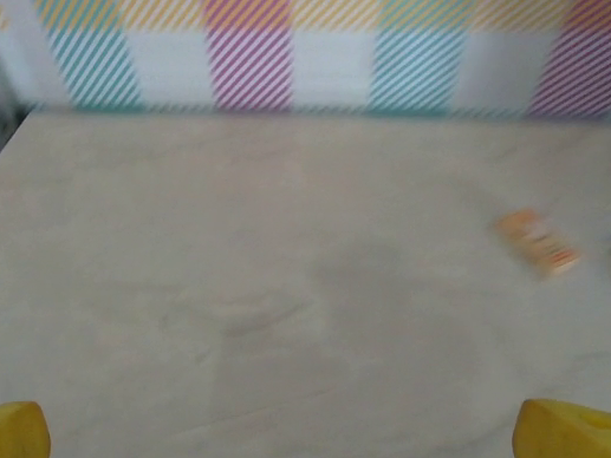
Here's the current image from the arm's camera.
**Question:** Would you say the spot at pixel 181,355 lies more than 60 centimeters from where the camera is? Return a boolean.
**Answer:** False

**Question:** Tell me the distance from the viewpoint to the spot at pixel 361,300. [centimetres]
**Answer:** 34.8

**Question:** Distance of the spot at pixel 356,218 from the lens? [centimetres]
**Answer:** 40.6

